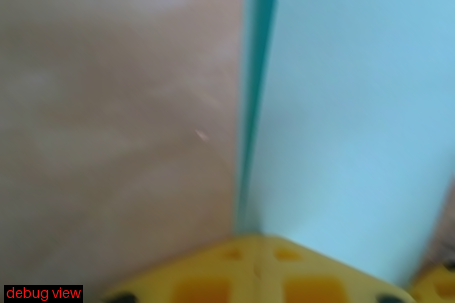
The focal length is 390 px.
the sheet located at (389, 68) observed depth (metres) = 0.093
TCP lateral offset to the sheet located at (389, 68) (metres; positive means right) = 0.031
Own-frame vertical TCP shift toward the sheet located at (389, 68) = up
